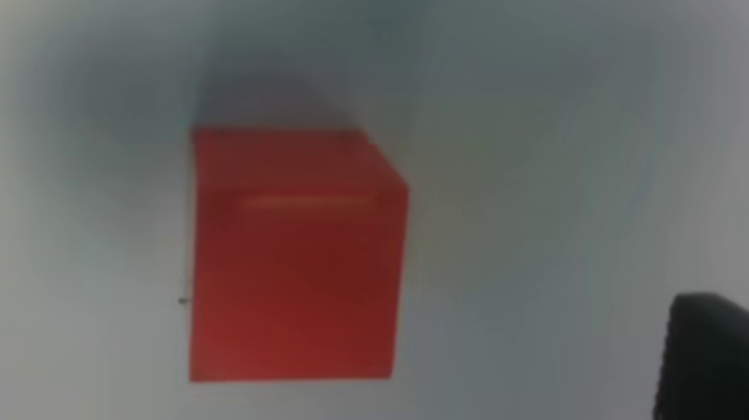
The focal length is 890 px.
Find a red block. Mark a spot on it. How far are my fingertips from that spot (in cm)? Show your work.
Where the fingertips would meet: at (304, 355), depth ≈ 12.0 cm
Red block: at (300, 208), depth ≈ 17.1 cm
Forward = object depth − fingertip depth = 17.1 − 12.0 = 5.1 cm
Right of the fingertips ≈ 0.1 cm
Down from the fingertips ≈ -1.5 cm
Distance = √(forward² + right² + down²) = √(5.1² + 0.1² + (-1.5)²) = 5.3 cm
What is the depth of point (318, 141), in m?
0.203
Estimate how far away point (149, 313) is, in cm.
21.3
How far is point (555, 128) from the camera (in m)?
0.216
